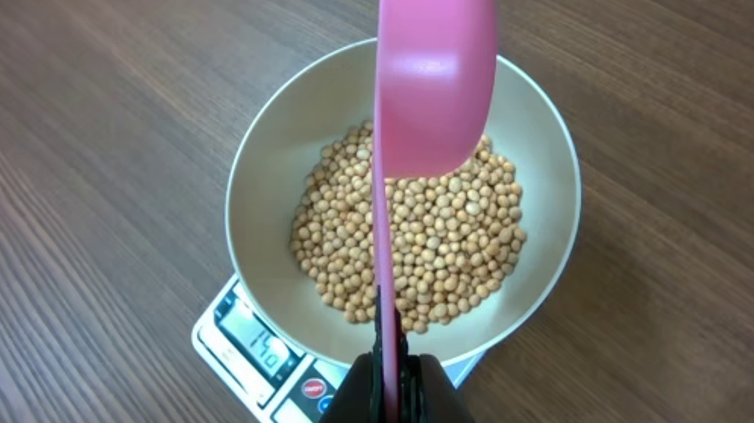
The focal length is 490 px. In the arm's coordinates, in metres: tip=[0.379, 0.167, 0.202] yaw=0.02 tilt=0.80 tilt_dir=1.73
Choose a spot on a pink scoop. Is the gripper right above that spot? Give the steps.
Pink scoop: at (439, 34)
Going straight down, the gripper lands at: (397, 378)
Gap right in the image ~ 0.010 m
Gap up in the image ~ 0.071 m
Image right, in the arm's axes = (cos(yaw), sin(yaw)) = (cos(0.02), sin(0.02)) = (1.000, 0.020)
Image up, in the arm's axes = (-sin(yaw), cos(yaw)) = (-0.020, 1.000)
Move = gap right * image right + gap up * image up = 0.010 * (1.000, 0.020) + 0.071 * (-0.020, 1.000) = (0.009, 0.071) m
Target = tip + move = (0.379, 0.167) + (0.009, 0.071) = (0.388, 0.238) m
Length of the move = sqrt(0.009**2 + 0.071**2) = 0.072 m
Lined up (within 0.02 m)? 0.072 >= 0.02, so no
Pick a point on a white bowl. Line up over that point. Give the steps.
White bowl: at (320, 102)
Going straight down, the gripper lands at: (397, 378)
Gap right in the image ~ -0.065 m
Gap up in the image ~ 0.147 m
Image right, in the arm's axes = (cos(yaw), sin(yaw)) = (cos(0.02), sin(0.02)) = (1.000, 0.020)
Image up, in the arm's axes = (-sin(yaw), cos(yaw)) = (-0.020, 1.000)
Move = gap right * image right + gap up * image up = -0.065 * (1.000, 0.020) + 0.147 * (-0.020, 1.000) = (-0.068, 0.146) m
Target = tip + move = (0.379, 0.167) + (-0.068, 0.146) = (0.311, 0.313) m
Length of the move = sqrt((-0.068)**2 + 0.146**2) = 0.161 m
Lined up to begin with (within 0.02 m)? 0.161 >= 0.02, so no
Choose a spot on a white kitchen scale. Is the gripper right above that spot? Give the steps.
White kitchen scale: at (284, 382)
Going straight down, the gripper lands at: (397, 378)
Gap right in the image ~ -0.100 m
Gap up in the image ~ -0.001 m
Image right, in the arm's axes = (cos(yaw), sin(yaw)) = (cos(0.02), sin(0.02)) = (1.000, 0.020)
Image up, in the arm's axes = (-sin(yaw), cos(yaw)) = (-0.020, 1.000)
Move = gap right * image right + gap up * image up = -0.100 * (1.000, 0.020) + (-0.001) * (-0.020, 1.000) = (-0.100, -0.003) m
Target = tip + move = (0.379, 0.167) + (-0.100, -0.003) = (0.279, 0.164) m
Length of the move = sqrt((-0.100)**2 + (-0.003)**2) = 0.100 m
Lined up (within 0.02 m)? 0.100 >= 0.02, so no
